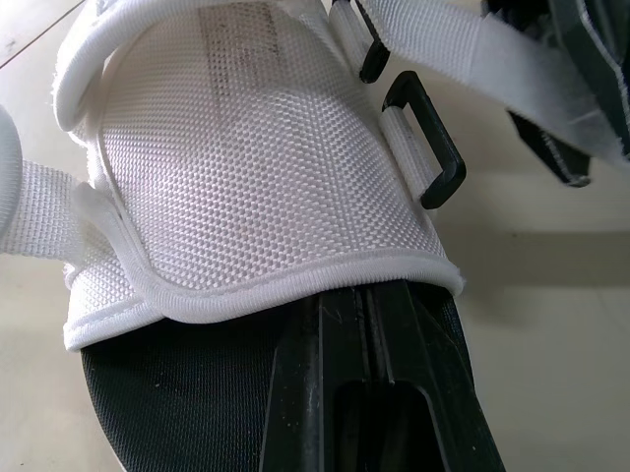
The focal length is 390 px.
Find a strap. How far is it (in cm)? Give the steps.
Location: (482, 53)
Edges: (486, 94), (518, 32)
Size in pixels = √((518 − 486)² + (94 − 32)²) = 70 px
Real size ≈ 1.4 cm
Distance = focal length × real size ÷ size in pixels = 390 × 1.4 ÷ 70 = 7.8 cm
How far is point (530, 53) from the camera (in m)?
0.083
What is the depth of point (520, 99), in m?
0.084
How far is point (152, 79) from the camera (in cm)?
9.7
